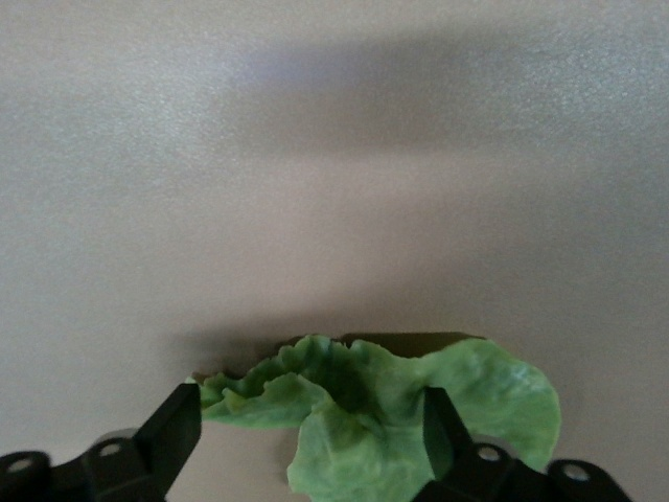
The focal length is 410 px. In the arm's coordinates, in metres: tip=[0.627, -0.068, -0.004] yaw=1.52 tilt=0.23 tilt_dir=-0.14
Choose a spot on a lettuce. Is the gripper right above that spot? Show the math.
Lettuce: pixel (367, 413)
Spot straight below the gripper: (312, 408)
Gap right in the image ≈ 0.022 m
Gap up in the image ≈ 0.008 m
Image right, in the arm's axes = (cos(yaw), sin(yaw)) = (cos(1.52), sin(1.52)) = (0.051, 0.999)
Image up, in the arm's axes = (-sin(yaw), cos(yaw)) = (-0.999, 0.051)
Move = gap right · image right + gap up · image up = 0.022 · (0.051, 0.999) + 0.008 · (-0.999, 0.051) = (-0.007, 0.022) m
Goal = tip + move = (0.627, -0.068) + (-0.007, 0.022) = (0.620, -0.046) m
Length of the move = √((-0.007)² + 0.022²) = 0.023 m
Lined up (within 0.02 m)? 0.023 ≥ 0.02, so no
